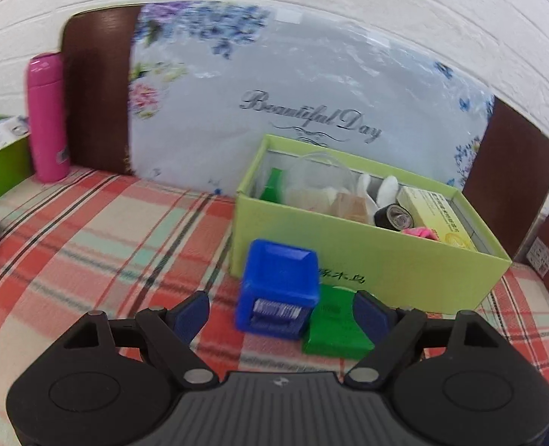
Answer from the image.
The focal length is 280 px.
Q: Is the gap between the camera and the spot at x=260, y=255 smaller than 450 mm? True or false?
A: true
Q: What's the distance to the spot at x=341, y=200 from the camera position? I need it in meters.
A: approx. 0.271 m
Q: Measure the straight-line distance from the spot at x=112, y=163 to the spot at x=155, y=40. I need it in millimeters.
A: approx. 198 mm
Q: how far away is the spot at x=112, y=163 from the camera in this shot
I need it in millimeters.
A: approx. 377 mm
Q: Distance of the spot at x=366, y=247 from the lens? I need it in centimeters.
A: approx. 21.7 cm
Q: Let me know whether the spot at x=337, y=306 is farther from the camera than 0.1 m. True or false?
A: true
